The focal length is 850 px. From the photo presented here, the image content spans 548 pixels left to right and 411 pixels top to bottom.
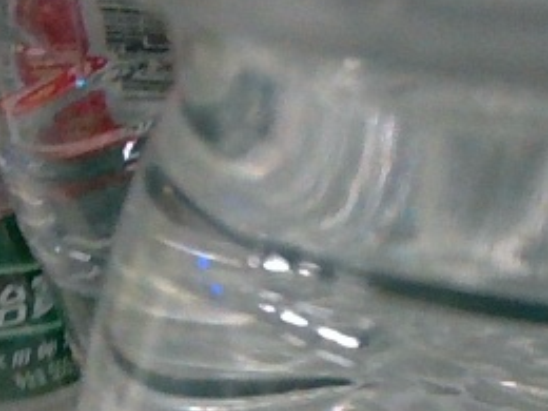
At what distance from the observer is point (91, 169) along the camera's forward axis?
155 millimetres

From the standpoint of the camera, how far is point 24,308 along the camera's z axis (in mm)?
202

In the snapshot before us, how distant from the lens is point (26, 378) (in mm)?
213

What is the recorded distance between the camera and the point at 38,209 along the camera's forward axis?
0.16 m

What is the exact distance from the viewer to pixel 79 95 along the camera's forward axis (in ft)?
0.49

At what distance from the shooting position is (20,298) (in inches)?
7.89
